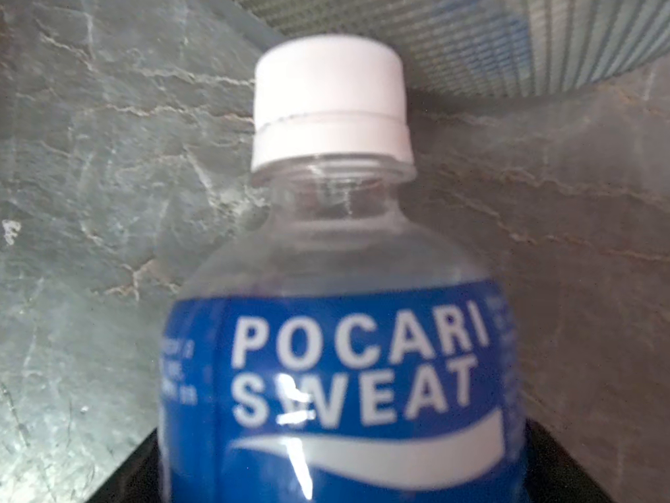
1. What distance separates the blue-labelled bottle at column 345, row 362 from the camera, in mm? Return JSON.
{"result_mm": 63}
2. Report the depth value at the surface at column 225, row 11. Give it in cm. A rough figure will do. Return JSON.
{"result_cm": 12}
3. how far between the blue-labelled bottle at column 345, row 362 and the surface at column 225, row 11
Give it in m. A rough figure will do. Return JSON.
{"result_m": 0.10}
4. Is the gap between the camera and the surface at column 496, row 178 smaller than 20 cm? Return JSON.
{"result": true}
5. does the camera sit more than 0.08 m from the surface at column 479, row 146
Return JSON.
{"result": true}
